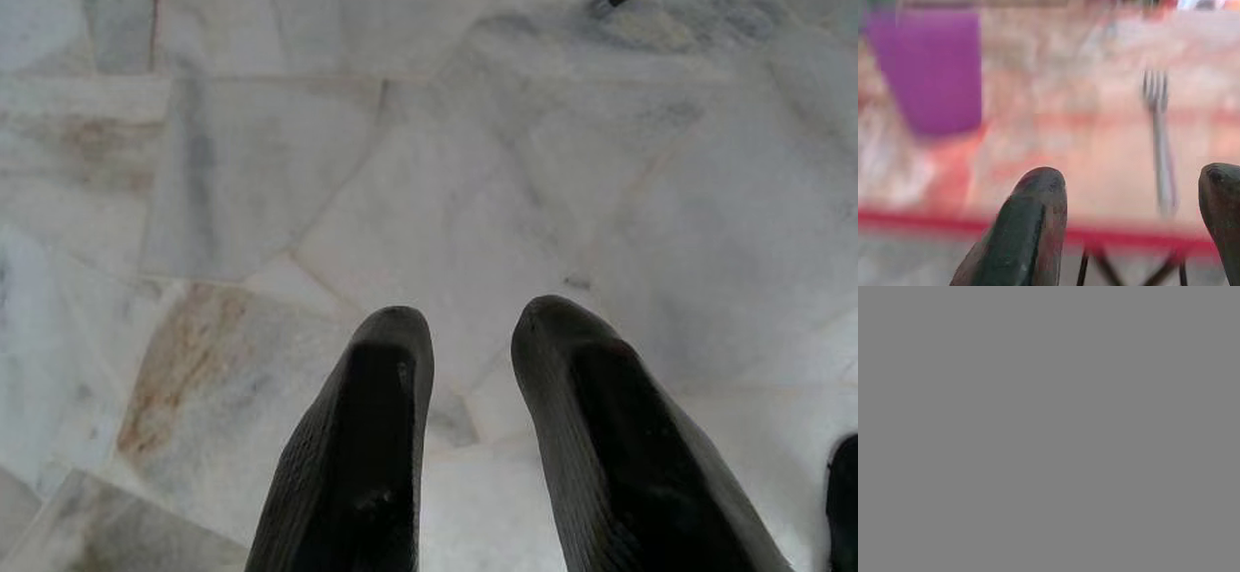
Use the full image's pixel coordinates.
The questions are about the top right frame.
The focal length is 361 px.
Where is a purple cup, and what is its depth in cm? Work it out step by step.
Pixel: (927, 66)
Edges: (883, 74), (980, 72)
Size in pixels = √((980 - 883)² + (74 - 72)²) = 97 px
Real size ≈ 6.2 cm
Depth = focal length × real size / size in pixels = 361 × 6.2 / 97 = 23.1 cm
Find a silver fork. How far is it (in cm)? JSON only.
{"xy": [1160, 142], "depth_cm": 24.7}
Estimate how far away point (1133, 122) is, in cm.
27.4
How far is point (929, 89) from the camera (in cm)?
23.4
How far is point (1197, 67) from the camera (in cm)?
40.3
